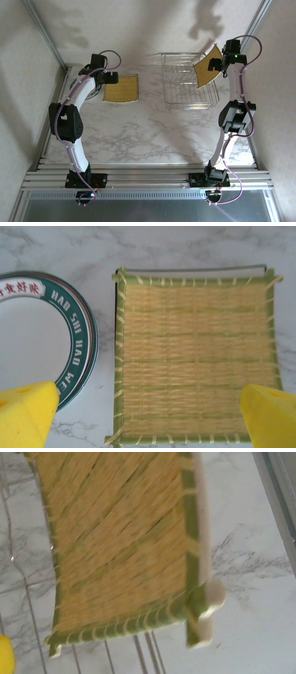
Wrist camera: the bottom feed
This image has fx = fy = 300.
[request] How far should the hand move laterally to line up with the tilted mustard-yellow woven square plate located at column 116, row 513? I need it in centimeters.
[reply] 2.7cm left
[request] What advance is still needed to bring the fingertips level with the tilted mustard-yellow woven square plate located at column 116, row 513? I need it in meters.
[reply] about 0.102m
